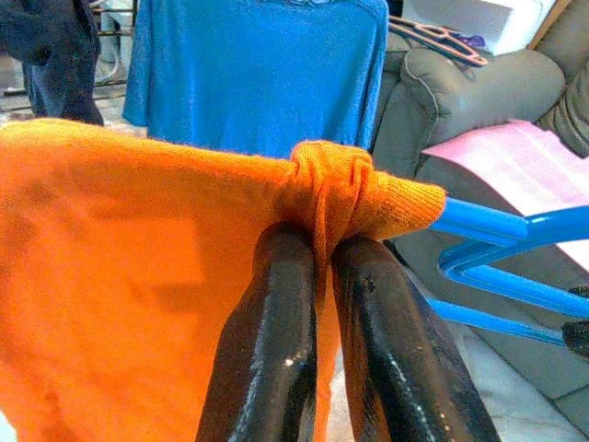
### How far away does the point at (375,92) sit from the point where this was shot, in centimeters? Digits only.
69.2

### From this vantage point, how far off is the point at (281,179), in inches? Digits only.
3.1

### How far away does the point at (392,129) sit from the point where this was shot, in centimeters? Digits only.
101.2

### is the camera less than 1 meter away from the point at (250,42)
Yes

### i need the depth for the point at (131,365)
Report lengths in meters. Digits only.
0.154

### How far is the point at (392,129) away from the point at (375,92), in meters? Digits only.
0.340

